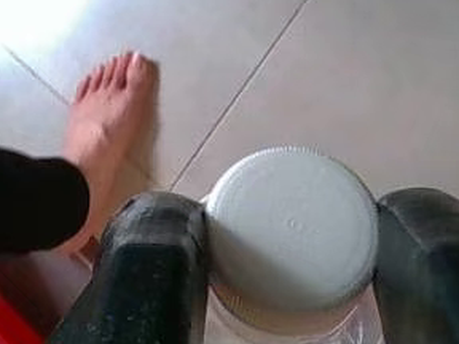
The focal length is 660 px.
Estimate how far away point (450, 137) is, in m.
0.609
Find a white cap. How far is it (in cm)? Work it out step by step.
Pixel: (290, 214)
Opposite edges: (291, 148), (291, 335)
Apparent span = 335 - 148 = 187 px
Real span ≈ 2.7 cm
Distance from the camera = focal length * real span / apparent span = 660 * 2.7 / 187 = 9.5 cm
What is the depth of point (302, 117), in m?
0.659
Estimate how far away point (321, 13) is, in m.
0.648
